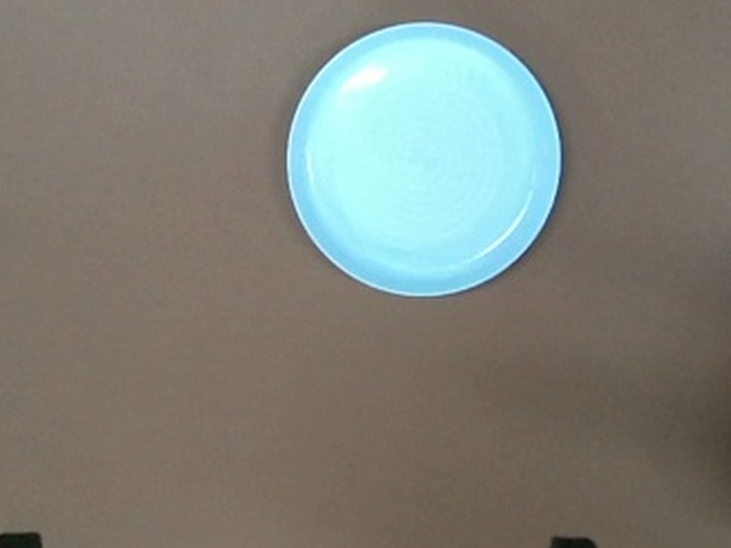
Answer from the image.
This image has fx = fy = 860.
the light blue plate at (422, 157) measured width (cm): 18.7
